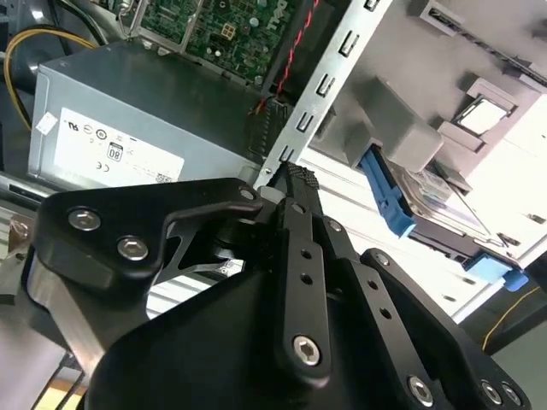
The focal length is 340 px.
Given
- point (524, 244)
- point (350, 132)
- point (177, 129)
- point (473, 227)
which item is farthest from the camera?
point (524, 244)

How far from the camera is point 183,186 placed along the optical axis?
3.94 inches

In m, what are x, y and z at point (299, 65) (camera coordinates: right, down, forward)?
(0.015, -0.074, 0.181)

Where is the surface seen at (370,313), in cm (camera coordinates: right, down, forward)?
(2.4, 2.6, 8.1)

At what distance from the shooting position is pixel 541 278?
4.604 ft

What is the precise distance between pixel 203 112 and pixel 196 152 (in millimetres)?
41

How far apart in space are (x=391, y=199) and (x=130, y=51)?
23.5cm

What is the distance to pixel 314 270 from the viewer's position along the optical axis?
89mm

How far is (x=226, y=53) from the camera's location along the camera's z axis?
1.019ft

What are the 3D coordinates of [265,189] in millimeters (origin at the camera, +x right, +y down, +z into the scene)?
(-3, -6, 138)

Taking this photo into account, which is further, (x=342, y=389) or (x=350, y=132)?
(x=350, y=132)

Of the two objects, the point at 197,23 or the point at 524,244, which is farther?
the point at 524,244

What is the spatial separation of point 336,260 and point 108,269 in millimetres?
66

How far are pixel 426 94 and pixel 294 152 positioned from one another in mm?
212

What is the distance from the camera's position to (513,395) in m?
0.078

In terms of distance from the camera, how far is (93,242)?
0.226 feet

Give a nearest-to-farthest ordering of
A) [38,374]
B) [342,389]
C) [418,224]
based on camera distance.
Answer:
[342,389]
[418,224]
[38,374]

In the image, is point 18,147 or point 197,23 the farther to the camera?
point 18,147

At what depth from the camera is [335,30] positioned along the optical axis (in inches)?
6.45

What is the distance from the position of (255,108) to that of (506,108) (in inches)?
9.69

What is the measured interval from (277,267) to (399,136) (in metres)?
0.165

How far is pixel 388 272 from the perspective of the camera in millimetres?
111

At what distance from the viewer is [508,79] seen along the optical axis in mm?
321
